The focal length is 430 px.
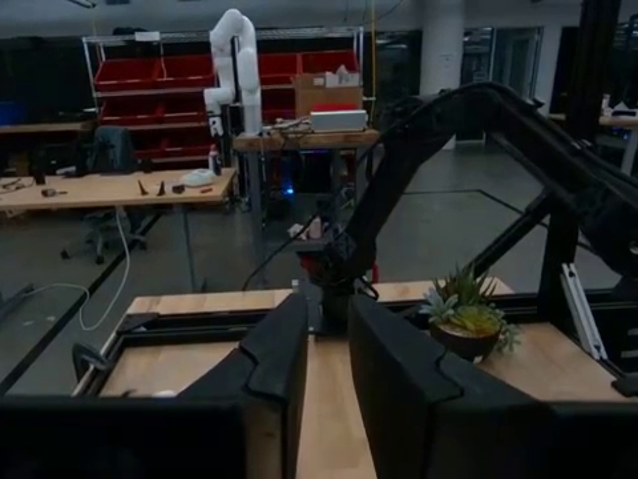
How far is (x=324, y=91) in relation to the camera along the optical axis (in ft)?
10.129

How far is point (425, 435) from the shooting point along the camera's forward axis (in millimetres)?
63

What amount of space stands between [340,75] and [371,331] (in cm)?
328.2

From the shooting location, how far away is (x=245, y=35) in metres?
2.265

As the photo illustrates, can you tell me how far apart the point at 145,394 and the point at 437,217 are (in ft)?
13.272

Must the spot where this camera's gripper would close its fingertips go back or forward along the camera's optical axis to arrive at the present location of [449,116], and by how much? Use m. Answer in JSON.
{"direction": "forward", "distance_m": 0.374}

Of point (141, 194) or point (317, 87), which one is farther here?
point (317, 87)

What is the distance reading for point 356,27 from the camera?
16.789ft

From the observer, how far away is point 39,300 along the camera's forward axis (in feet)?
9.548

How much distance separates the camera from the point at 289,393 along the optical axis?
0.210 feet

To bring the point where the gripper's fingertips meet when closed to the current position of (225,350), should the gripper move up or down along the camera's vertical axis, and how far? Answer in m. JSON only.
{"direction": "down", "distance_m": 0.162}

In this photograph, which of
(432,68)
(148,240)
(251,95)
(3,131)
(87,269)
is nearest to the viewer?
(251,95)

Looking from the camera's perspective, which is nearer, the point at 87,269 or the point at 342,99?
the point at 342,99

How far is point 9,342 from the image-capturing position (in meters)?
2.401

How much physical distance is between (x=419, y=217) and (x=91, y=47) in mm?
4048

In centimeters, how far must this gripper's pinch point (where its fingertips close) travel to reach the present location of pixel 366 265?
56.7

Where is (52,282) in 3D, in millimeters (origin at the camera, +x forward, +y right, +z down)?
(3100, -2002, 324)

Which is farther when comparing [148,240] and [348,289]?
[148,240]

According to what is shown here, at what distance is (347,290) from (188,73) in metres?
4.784

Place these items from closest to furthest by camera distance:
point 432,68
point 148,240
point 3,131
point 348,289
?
1. point 348,289
2. point 148,240
3. point 3,131
4. point 432,68

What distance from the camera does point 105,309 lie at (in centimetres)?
273.9

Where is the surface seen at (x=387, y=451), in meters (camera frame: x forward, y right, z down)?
(0.079, 0.012, 0.039)

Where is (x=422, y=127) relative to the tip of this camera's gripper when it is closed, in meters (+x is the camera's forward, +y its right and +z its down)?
(0.397, 0.115, -0.150)

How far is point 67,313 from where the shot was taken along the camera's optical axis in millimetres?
2679

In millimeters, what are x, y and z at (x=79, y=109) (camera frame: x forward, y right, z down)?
(4757, -2749, -1484)

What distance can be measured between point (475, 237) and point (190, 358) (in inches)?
136.55

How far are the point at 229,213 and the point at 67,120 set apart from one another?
216.3 cm
